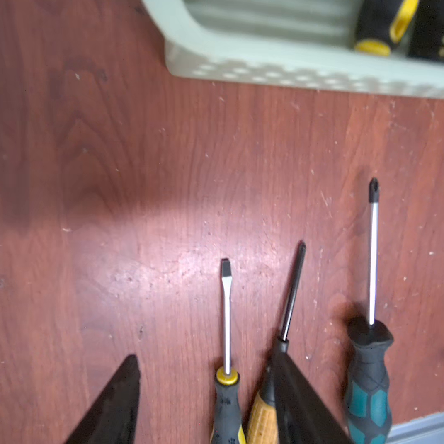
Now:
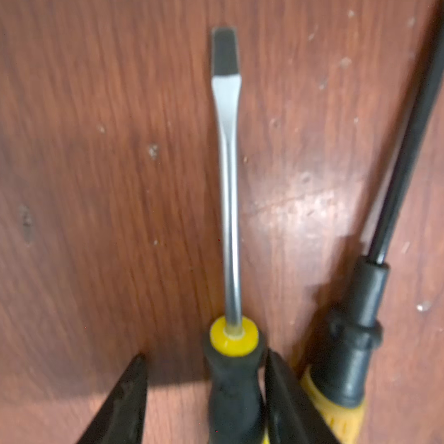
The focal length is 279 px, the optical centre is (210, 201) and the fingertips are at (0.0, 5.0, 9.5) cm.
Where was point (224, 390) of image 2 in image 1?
[222, 402]
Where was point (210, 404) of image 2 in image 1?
[216, 409]
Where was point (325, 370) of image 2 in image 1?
[265, 390]
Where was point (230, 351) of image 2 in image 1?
[226, 382]
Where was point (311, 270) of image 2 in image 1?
[259, 343]
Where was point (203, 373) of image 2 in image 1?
[209, 398]
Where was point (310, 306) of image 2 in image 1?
[258, 360]
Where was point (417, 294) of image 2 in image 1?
[304, 351]
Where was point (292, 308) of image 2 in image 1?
[250, 361]
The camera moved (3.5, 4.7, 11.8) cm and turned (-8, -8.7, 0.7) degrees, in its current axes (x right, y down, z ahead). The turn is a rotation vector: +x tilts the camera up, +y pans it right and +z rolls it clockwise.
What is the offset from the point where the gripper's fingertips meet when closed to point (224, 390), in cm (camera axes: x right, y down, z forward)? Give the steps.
In image 1: (222, 402)
Lens distortion: small
Corrected for the turn = (222, 402) rotated by (8, 8.7, -0.7) degrees = (264, 350)
Disparity in x = 264 - 224 = 40 px
Pixels from centre = 264 - 210 = 54 px
Depth = (focal length * move right - pixels from centre * move ahead) / disparity = (279 * 3.5 - 54 * 11.8) / 40 = (976.5 - 637.2) / 40 = 339.3 / 40 = 8.5 cm
Right of the camera ≈ 0.4 cm
Down from the camera ≈ 5.4 cm
From the fingertips = (right, down, depth) - fingertips = (0.4, 5.4, 8.5) - (0.0, 5.0, 9.5) = (0.4, 0.4, -1.0) cm
Would closing now pinch that exact spot? yes
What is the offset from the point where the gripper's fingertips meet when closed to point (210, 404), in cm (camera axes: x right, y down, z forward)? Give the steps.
In image 1: (216, 409)
Lens distortion: small
Corrected for the turn = (216, 409) rotated by (8, 8.7, -0.7) degrees = (259, 356)
Disparity in x = 259 - 210 = 49 px
Pixels from centre = 259 - 210 = 49 px
Depth = (focal length * move right - pixels from centre * move ahead) / disparity = (279 * 3.5 - 49 * 11.8) / 49 = (976.5 - 578.2) / 49 = 398.3 / 49 = 8.1 cm
Right of the camera ≈ 0.0 cm
Down from the camera ≈ 5.5 cm
From the fingertips = (right, down, depth) - fingertips = (0.0, 5.5, 8.1) - (0.0, 5.0, 9.5) = (0.0, 0.5, -1.4) cm
Would closing now pinch that exact spot? yes
